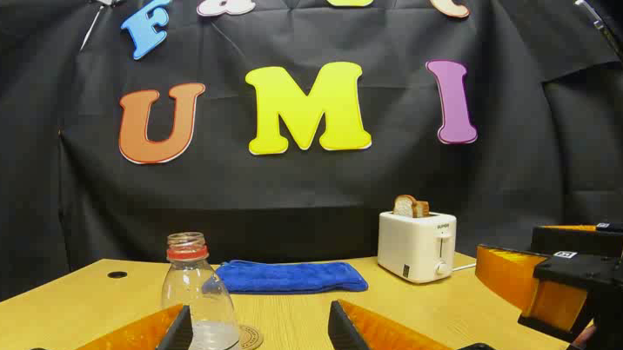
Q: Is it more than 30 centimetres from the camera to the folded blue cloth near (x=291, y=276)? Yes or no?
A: Yes
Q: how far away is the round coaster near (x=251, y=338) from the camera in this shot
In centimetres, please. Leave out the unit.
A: 30.5
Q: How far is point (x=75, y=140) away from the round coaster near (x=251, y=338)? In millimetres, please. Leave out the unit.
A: 870
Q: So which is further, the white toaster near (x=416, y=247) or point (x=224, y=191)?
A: point (x=224, y=191)
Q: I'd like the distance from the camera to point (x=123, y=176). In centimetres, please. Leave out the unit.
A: 67.3
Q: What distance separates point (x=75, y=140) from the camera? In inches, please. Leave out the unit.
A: 26.1
